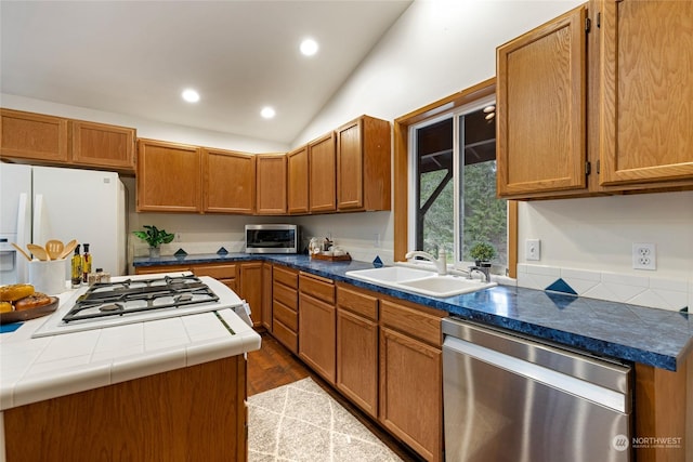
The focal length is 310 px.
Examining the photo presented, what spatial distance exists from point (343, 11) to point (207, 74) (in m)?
1.40

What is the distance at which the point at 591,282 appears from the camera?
1517 millimetres

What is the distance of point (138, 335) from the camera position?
0.94m

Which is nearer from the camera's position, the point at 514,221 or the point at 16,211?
the point at 514,221

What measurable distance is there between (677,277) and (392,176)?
1.83 m

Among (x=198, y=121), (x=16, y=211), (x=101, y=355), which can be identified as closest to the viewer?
(x=101, y=355)

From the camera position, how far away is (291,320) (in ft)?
9.50

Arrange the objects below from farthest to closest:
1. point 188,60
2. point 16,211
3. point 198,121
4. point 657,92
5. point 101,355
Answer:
point 198,121 → point 188,60 → point 16,211 → point 657,92 → point 101,355

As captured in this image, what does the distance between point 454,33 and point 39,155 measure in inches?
137

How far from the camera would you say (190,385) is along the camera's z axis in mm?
873

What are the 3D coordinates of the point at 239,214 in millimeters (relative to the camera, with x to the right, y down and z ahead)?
(-1362, -207, 3914)

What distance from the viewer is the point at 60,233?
248 cm

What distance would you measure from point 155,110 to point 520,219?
3661 millimetres

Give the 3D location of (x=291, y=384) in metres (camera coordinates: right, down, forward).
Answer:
(-0.43, 1.22, 2.43)

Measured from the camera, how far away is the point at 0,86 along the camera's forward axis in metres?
2.65

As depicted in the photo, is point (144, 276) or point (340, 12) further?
point (340, 12)

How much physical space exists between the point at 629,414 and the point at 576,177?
2.86ft

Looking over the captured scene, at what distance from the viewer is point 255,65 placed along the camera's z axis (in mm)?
2908

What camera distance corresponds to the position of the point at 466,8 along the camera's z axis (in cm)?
207

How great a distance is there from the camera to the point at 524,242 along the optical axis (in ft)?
5.83

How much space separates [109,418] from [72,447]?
88mm

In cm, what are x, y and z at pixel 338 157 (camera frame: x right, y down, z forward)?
(-8, -68, 284)

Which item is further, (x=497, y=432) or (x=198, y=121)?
(x=198, y=121)
